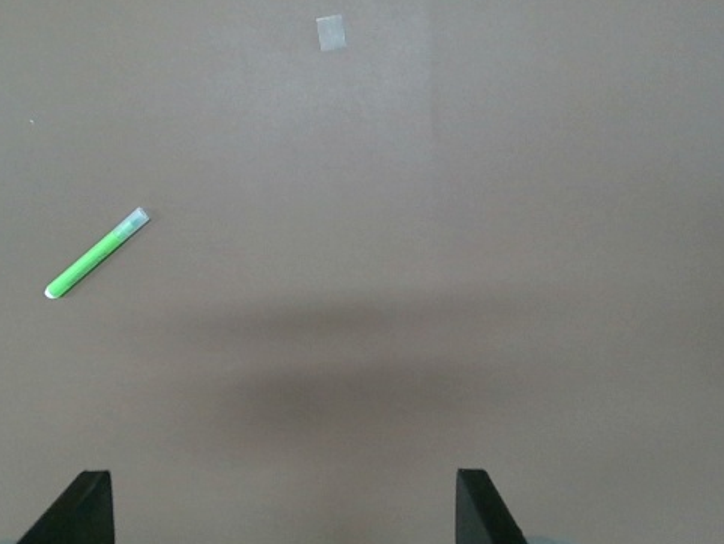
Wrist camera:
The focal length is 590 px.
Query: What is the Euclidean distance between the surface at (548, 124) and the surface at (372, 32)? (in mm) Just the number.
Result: 186
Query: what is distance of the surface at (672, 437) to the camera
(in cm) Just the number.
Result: 61.6
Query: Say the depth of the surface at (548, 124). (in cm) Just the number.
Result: 55.8
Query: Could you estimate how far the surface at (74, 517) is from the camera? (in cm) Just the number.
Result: 12.4
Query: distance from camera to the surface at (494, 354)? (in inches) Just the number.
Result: 23.4
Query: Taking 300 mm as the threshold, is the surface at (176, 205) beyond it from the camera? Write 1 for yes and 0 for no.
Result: 1
